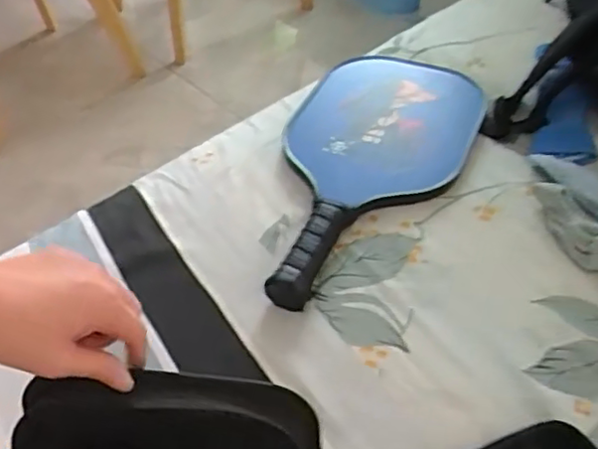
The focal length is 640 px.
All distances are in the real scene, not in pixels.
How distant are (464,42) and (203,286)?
50.9 cm

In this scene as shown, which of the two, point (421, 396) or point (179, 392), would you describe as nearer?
point (179, 392)

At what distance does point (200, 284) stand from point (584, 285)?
34.4 centimetres

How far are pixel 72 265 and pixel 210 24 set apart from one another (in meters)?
1.637

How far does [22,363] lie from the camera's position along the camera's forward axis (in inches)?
13.92

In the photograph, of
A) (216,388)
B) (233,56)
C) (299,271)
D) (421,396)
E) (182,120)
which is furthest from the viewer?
(233,56)

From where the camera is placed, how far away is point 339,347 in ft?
1.749

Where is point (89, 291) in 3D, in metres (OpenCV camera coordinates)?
(-0.119, 0.038, 0.365)

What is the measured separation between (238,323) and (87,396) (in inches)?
6.67

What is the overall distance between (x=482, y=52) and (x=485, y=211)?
302 mm

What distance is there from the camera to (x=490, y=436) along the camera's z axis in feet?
1.503

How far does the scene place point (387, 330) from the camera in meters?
0.542

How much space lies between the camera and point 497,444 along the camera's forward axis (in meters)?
0.450

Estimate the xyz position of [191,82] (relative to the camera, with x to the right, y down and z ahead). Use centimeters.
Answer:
(-26.7, -35.0, 158.4)

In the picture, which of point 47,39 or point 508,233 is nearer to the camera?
point 508,233

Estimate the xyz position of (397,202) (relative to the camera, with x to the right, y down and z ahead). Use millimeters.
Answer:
(99, -22, 640)

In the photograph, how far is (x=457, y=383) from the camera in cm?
50.0

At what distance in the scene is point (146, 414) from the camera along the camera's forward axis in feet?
1.331

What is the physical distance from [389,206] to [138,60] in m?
1.165

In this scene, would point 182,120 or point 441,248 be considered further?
point 182,120

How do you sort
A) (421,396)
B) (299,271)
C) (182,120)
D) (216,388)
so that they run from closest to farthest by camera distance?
1. (216,388)
2. (421,396)
3. (299,271)
4. (182,120)

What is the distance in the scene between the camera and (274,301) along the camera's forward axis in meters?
0.565

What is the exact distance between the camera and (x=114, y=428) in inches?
16.32
